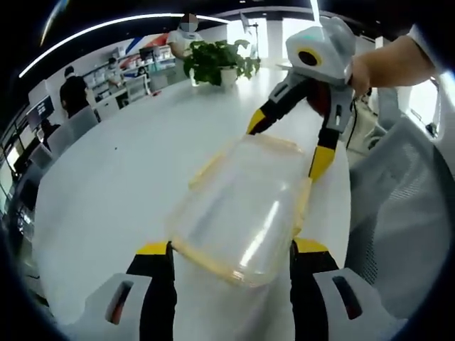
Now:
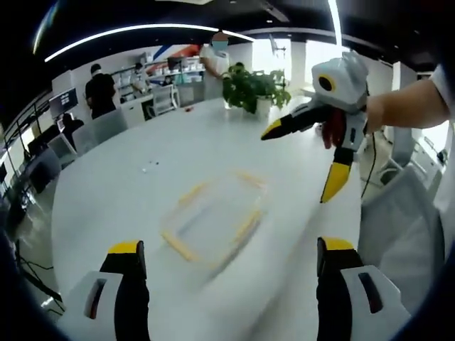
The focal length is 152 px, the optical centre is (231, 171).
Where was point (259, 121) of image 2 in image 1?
[227, 93]
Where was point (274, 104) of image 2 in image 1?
[242, 74]
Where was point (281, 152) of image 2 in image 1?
[245, 117]
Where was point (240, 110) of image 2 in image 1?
[207, 85]
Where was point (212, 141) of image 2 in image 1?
[173, 116]
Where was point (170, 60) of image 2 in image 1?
[142, 50]
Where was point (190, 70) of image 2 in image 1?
[163, 59]
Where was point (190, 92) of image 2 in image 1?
[164, 80]
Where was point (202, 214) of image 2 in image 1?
[149, 192]
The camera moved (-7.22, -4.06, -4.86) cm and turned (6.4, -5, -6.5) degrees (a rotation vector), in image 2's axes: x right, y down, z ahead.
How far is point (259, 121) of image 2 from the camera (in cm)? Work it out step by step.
Match in image 1: (227, 93)
Lens distortion: too large to triangulate
Depth ≈ 72.6 cm
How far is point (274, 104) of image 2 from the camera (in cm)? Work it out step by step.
Match in image 1: (242, 74)
Lens distortion: too large to triangulate
Depth ≈ 75.7 cm
